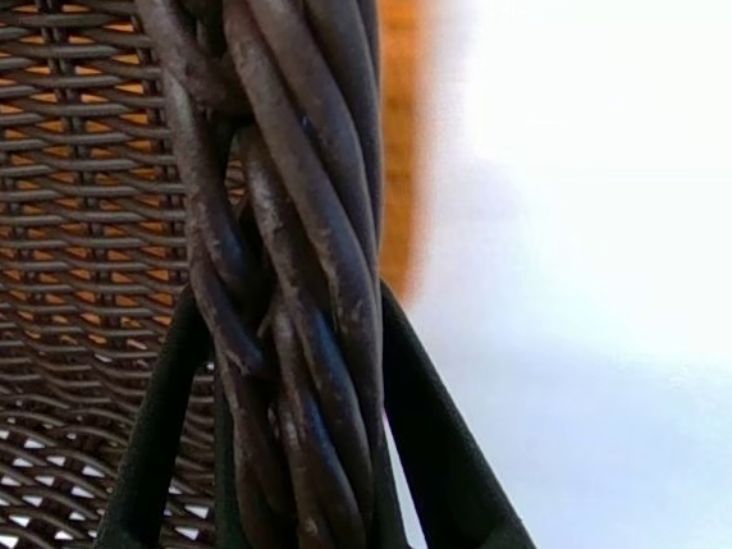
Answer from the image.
Point x=549, y=347 is how far from the camera?
36.2 cm.
What's the distance to point x=728, y=488 from the camera position?
36.5 cm.
So how far away from us is point x=562, y=209 in this picture?
35.7 cm.
